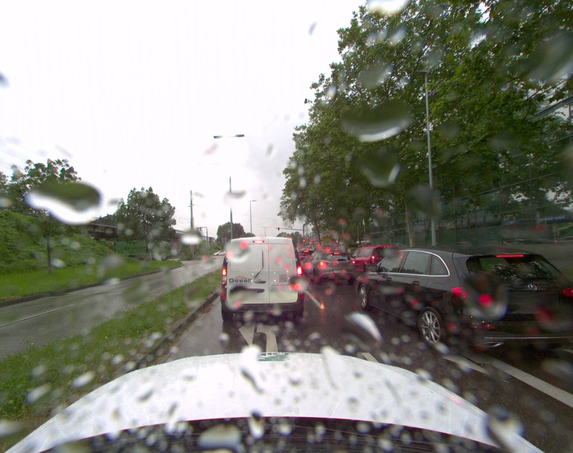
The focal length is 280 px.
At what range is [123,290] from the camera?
11949 millimetres

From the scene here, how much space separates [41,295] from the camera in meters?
10.9

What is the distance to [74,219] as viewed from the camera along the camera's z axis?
1894 centimetres

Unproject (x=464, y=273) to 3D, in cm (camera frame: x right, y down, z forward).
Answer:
(239, 64, 401)

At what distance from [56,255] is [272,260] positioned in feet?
85.9

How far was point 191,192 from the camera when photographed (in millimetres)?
52409

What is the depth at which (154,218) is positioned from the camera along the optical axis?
3046 centimetres

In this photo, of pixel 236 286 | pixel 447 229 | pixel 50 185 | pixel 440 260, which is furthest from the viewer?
pixel 447 229

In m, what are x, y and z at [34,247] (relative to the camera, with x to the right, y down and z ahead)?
(-21.56, 1.78, 21.91)

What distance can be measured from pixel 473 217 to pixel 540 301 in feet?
86.5

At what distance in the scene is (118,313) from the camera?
6.14 metres

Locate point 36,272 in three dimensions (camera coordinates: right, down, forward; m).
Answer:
(-17.08, 3.05, 17.40)

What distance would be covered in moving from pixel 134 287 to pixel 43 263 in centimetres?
1409

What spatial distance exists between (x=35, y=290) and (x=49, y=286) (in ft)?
3.76

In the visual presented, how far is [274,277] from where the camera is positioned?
5.55m

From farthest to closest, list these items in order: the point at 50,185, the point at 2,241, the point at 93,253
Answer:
the point at 93,253, the point at 2,241, the point at 50,185

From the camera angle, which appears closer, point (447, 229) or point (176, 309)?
point (176, 309)

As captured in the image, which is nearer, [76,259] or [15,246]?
[15,246]

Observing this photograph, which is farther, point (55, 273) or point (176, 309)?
point (55, 273)

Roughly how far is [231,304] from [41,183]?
16.9m

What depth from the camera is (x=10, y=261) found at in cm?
1809

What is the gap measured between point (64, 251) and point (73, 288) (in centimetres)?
1440

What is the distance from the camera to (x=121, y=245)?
46773 mm
